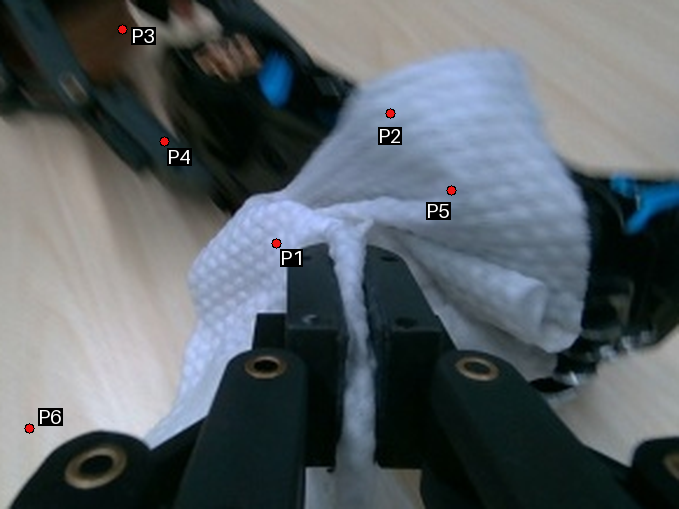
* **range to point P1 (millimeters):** 110
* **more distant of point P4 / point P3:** point P3
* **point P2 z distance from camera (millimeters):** 94
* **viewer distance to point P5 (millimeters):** 92
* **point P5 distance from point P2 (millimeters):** 18
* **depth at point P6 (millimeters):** 142
